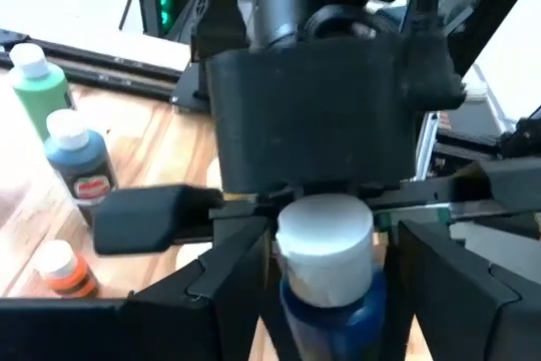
If the gripper needs to reach the white cap located at (28, 59), does it go right or left from the camera's viewpoint? left
Counting pixel columns from the left edge, does the blue bottle located at (336, 332) sit in a higher-numbered column than the white cap located at (28, 59)? yes
Suppose a depth sensor read the blue bottle located at (336, 332) as exactly as far away as the white cap located at (28, 59), and the reading for the white cap located at (28, 59) was accurate. Was the reading for the blue bottle located at (336, 332) too high or too low? too high
